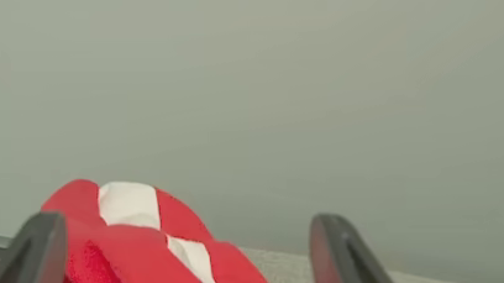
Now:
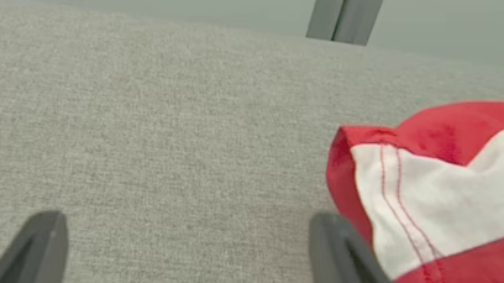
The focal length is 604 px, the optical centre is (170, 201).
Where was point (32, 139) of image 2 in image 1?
out of view
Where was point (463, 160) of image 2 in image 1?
out of view
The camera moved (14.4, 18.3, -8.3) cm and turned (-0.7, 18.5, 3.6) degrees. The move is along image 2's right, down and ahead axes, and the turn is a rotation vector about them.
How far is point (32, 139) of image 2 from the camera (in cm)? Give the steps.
Match in image 1: out of view, so can't triangulate
Depth by eye ≈ 25.4 cm
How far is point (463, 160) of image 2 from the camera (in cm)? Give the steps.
Match in image 1: out of view, so can't triangulate
Depth by eye ≈ 20.2 cm
